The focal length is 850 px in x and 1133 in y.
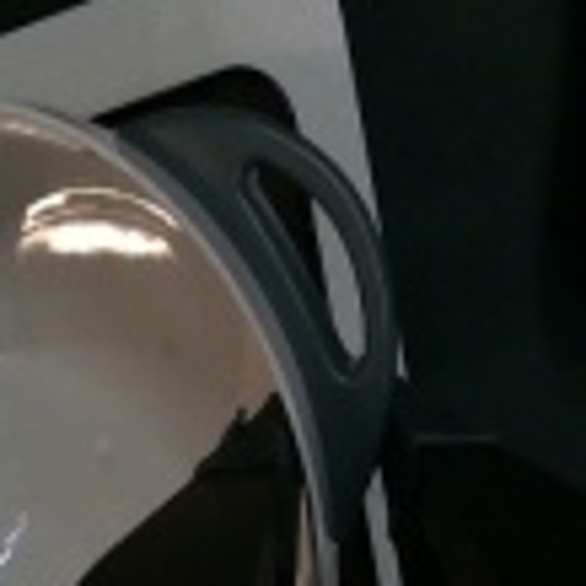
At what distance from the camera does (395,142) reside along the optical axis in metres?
0.195

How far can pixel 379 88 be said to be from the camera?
0.196 m

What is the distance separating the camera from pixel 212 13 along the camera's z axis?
0.192 meters

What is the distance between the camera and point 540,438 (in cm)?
19.1
